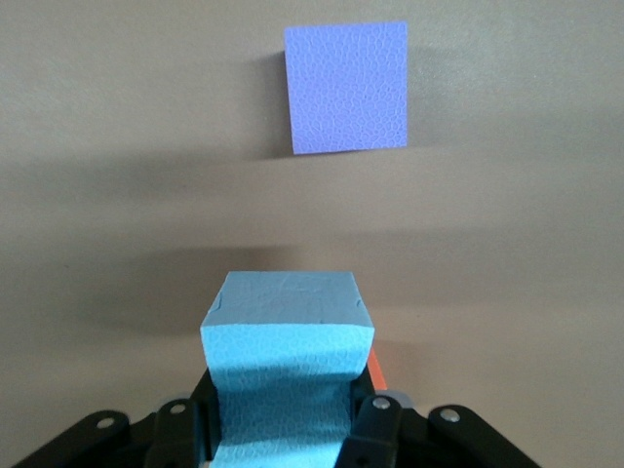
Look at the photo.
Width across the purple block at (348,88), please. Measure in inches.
Around 2.3 inches across.
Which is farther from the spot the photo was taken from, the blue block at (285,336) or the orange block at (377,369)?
The more distant is the orange block.
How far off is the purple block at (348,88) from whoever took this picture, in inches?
The depth is 7.2 inches.
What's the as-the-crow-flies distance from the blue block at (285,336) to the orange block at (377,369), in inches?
I'd say 7.2 inches.
